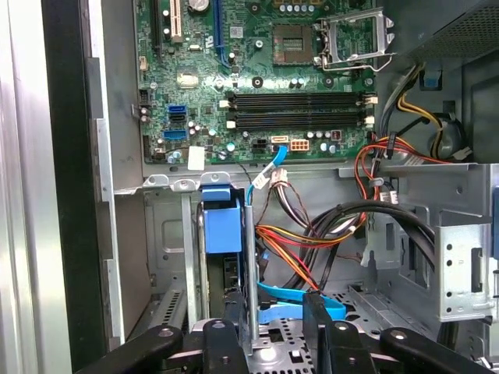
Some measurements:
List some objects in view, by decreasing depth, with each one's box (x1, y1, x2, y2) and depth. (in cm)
1. orange wire: [354, 137, 449, 199]; 33.6 cm
2. metal drive bracket: [317, 8, 395, 72]; 32.1 cm
3. green motherboard: [135, 0, 375, 164]; 32.1 cm
4. black memory slot: [235, 112, 360, 130]; 31.9 cm
5. black memory slot: [227, 93, 362, 111]; 31.6 cm
6. black memory slot: [150, 0, 162, 58]; 30.5 cm
7. blue flat cable: [246, 146, 288, 205]; 28.4 cm
8. orange wire: [262, 235, 318, 291]; 27.7 cm
9. orange wire: [257, 226, 352, 248]; 27.7 cm
10. blue flat cable: [258, 283, 346, 314]; 23.9 cm
11. black cable bundle: [283, 200, 435, 290]; 23.9 cm
12. metal drive bracket: [432, 224, 494, 322]; 19.4 cm
13. blue plastic latch: [492, 187, 499, 259]; 19.1 cm
14. blue plastic latch: [204, 199, 242, 254]; 18.5 cm
15. metal drive bracket: [170, 171, 232, 330]; 18.1 cm
16. metal drive bracket: [114, 171, 232, 196]; 18.1 cm
17. blue plastic latch: [201, 185, 231, 202]; 17.8 cm

